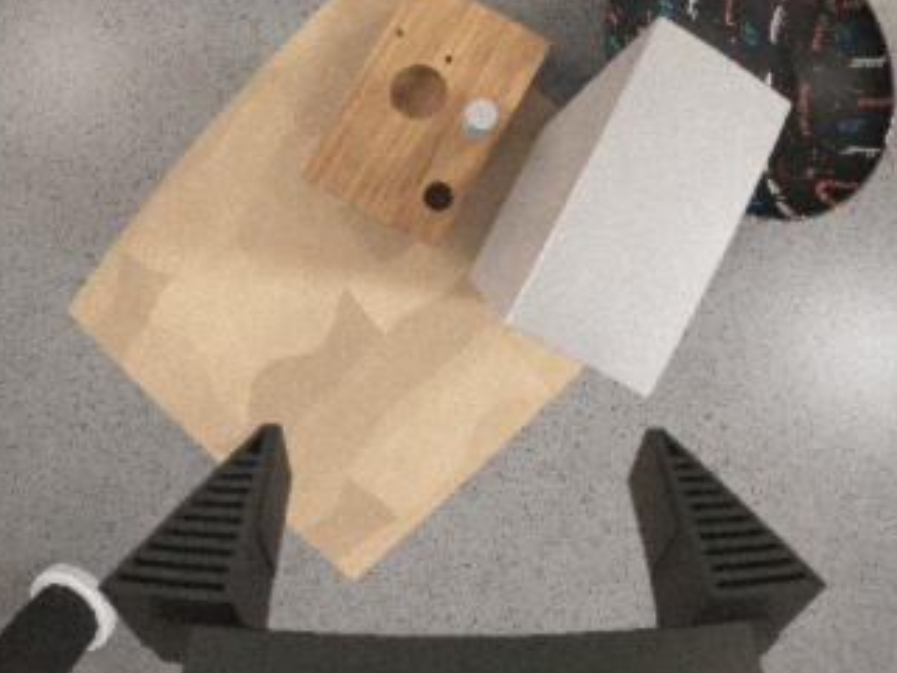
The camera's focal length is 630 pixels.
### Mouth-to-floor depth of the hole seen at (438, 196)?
3.1 centimeters

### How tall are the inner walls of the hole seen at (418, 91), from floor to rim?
1.7 centimeters

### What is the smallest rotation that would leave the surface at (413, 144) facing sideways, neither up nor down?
90 deg

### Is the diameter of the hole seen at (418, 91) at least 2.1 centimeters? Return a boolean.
true

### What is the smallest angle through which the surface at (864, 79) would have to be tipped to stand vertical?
29 deg

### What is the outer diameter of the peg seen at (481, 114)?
1.9 centimeters

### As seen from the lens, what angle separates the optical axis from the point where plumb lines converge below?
9 deg

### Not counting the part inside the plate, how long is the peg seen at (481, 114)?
4.1 centimeters

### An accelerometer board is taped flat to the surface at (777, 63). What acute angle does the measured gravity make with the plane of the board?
88 deg

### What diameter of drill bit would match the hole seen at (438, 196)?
2.0 centimeters

